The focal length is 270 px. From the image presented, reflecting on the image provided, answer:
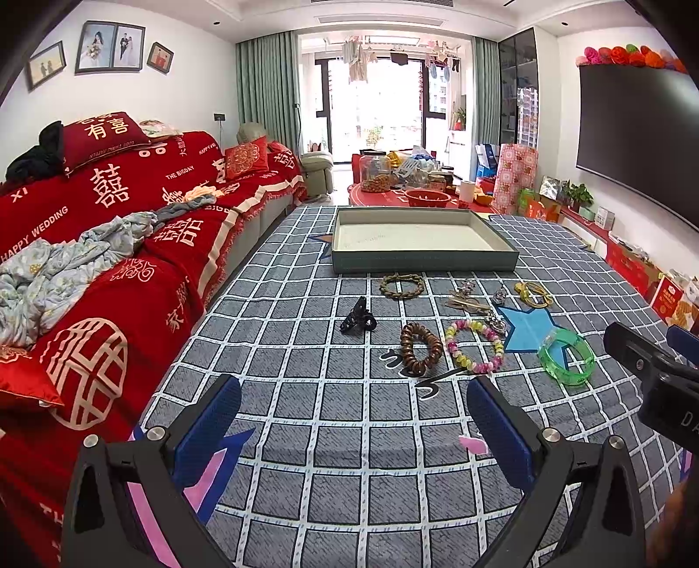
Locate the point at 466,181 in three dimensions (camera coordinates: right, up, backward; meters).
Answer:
(0.552, 0.570, -1.138)

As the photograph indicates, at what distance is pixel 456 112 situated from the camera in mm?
3531

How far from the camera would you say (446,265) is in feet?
1.219

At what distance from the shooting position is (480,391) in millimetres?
86

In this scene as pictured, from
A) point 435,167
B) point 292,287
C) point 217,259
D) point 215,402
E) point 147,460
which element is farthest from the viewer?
point 435,167

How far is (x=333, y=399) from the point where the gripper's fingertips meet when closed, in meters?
0.097

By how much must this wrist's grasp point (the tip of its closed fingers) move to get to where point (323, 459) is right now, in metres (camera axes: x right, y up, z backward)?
(-0.021, -0.080, -0.037)

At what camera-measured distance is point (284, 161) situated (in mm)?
2021

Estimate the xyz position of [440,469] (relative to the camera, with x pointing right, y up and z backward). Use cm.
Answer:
(6.2, -12.0, -15.5)

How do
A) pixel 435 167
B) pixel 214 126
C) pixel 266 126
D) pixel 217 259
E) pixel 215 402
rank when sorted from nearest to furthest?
pixel 215 402 < pixel 217 259 < pixel 435 167 < pixel 214 126 < pixel 266 126

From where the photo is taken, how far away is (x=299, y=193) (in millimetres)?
2332

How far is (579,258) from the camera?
0.423 metres

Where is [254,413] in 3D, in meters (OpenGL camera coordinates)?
(-0.083, -0.096, -0.202)

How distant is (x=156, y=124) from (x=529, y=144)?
11.062ft

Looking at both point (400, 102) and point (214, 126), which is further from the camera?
point (400, 102)

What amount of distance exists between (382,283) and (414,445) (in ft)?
0.714

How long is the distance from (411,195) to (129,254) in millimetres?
1125

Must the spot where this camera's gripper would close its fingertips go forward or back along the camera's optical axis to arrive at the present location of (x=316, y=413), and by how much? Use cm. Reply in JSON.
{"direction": "forward", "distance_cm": 7.1}

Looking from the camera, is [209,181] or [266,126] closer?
[209,181]

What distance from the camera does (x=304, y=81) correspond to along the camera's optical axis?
9.706ft

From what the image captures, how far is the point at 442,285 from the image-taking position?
1.143 ft

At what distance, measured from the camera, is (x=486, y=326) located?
0.917 ft

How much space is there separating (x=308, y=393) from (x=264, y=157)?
7.504 ft

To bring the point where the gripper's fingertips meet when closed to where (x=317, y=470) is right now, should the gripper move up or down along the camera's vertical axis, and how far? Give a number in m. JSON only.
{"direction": "down", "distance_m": 0.086}

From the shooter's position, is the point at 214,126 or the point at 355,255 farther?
the point at 214,126

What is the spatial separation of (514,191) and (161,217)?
292.3cm

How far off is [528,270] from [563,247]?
8.54 inches
